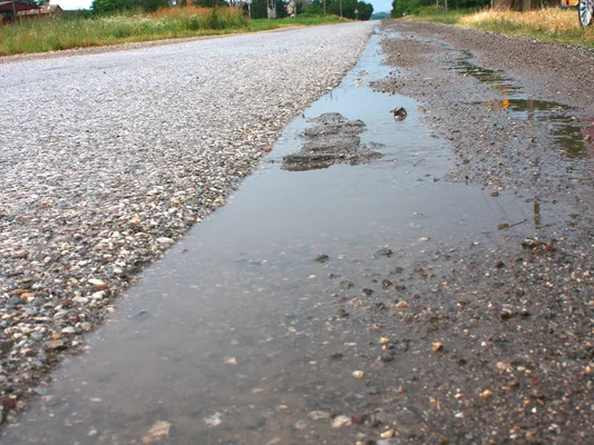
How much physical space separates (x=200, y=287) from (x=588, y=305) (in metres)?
1.56

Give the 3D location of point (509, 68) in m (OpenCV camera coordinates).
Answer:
(3.53, -2.56, 10.41)

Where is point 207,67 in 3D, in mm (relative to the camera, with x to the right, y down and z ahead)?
(-1942, -3385, 13610)

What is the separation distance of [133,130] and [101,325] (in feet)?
14.2

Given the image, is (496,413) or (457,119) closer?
(496,413)

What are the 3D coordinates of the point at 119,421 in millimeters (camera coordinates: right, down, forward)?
(-527, 591, 1855)

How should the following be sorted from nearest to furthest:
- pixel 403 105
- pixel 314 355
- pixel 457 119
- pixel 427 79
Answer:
pixel 314 355 → pixel 457 119 → pixel 403 105 → pixel 427 79

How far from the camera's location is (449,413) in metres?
1.79

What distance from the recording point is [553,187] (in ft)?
12.2

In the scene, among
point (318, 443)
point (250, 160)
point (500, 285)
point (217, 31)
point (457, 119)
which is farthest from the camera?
point (217, 31)

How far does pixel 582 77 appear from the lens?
8477 mm

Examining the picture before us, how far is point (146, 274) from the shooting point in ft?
9.56

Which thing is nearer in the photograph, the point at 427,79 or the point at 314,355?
the point at 314,355

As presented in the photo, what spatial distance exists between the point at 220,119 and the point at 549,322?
5150 mm

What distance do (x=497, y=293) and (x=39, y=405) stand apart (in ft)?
5.61

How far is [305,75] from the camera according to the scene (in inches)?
441

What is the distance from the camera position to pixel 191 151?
5.30 metres

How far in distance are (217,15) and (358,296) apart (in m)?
37.6

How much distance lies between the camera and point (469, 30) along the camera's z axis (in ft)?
82.8

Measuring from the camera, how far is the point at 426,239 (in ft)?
10.2

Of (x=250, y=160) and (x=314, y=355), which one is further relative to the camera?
(x=250, y=160)

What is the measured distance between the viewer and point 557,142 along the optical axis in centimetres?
483

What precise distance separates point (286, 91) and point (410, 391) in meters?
7.42
